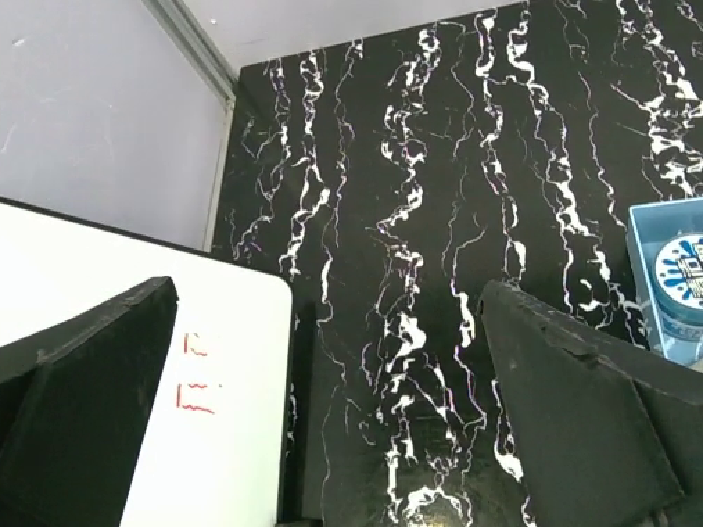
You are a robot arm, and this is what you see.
Which side would I find the blue bin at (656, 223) on relative to my fingers, left or right?
A: right
B: left
Answer:
A
How far does the arm still need to advance before the fingertips are even with the blue bin?
A: 2.2 cm
B: 4.6 cm
C: 9.5 cm
D: 19.6 cm
Answer:
D
